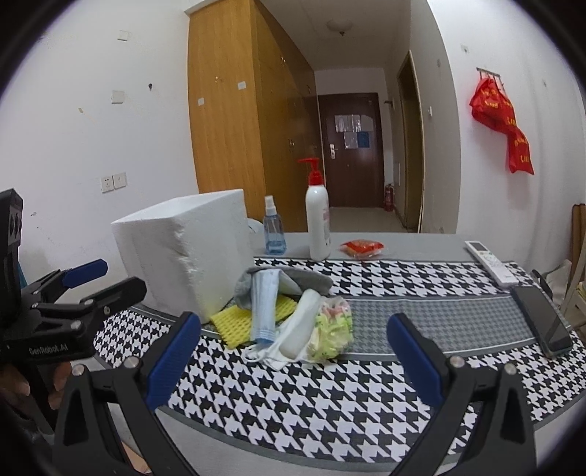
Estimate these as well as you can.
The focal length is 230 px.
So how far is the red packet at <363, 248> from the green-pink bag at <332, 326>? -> 9.1 inches
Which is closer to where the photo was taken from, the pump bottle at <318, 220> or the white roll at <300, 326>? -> the white roll
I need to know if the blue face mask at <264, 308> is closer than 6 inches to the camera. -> no
